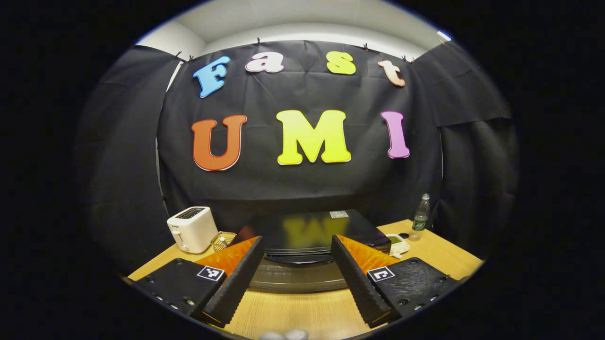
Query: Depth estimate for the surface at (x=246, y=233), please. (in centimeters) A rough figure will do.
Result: 28 centimetres
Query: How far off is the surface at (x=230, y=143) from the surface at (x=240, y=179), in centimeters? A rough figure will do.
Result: 18 centimetres
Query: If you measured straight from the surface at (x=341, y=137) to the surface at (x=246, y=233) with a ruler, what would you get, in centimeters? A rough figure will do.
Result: 56 centimetres
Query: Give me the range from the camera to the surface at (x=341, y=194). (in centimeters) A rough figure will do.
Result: 61 centimetres
